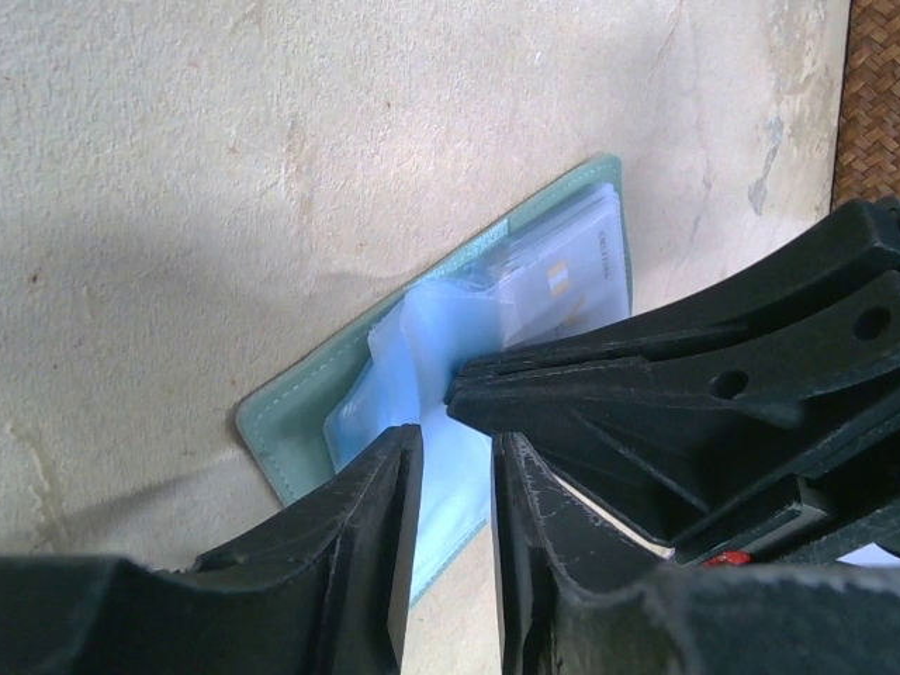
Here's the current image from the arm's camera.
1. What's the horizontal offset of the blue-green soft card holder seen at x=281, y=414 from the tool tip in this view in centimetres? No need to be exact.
Left 4 cm.
